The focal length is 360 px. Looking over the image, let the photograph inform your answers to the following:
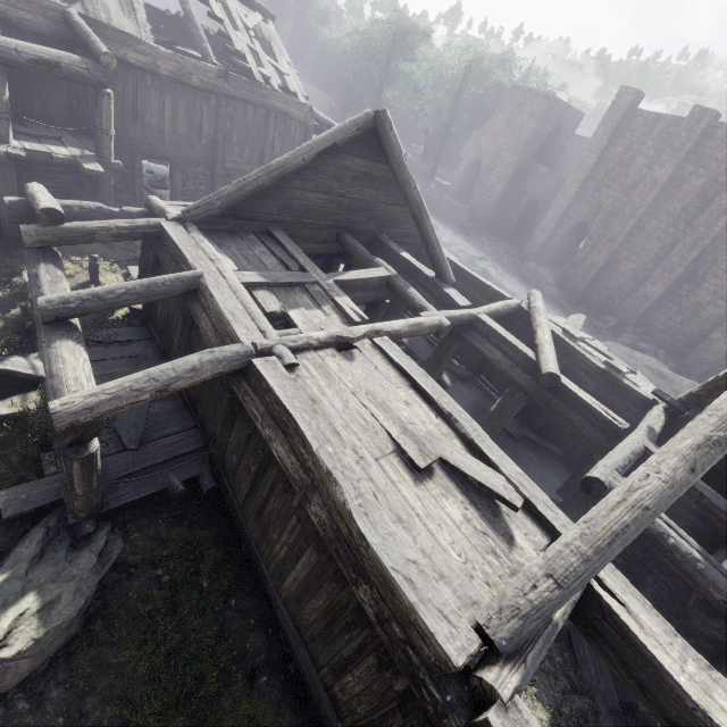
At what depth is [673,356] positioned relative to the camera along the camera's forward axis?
966 inches

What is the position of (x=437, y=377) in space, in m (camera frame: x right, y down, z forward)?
(2.34, 0.45, 11.45)

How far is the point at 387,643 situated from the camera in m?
3.83

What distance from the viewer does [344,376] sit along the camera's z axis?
5.98m

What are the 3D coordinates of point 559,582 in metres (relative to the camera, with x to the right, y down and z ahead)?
(1.96, 2.19, 3.63)

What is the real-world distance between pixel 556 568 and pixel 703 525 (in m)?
5.54

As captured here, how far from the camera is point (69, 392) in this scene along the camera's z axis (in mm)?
4887

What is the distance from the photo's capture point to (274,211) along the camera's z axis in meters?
9.34

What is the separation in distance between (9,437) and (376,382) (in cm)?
677

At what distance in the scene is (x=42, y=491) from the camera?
5.98m

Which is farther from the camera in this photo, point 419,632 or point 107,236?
point 107,236

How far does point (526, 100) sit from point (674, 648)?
36.9m

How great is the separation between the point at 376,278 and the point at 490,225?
30065mm

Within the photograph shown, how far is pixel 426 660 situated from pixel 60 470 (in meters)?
6.54

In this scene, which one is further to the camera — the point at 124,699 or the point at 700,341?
the point at 700,341

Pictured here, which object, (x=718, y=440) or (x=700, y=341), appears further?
(x=700, y=341)

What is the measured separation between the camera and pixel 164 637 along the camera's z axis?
540 centimetres

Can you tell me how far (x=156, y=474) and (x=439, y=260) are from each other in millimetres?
8451

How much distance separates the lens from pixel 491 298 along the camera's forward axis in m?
11.9

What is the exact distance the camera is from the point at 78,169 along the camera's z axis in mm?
12297

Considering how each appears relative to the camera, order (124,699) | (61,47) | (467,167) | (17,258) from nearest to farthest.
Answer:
1. (124,699)
2. (17,258)
3. (61,47)
4. (467,167)

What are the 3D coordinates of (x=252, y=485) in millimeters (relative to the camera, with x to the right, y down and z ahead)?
(-1844, 2033, 6051)

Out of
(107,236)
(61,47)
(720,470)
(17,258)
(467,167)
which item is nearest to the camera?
(107,236)
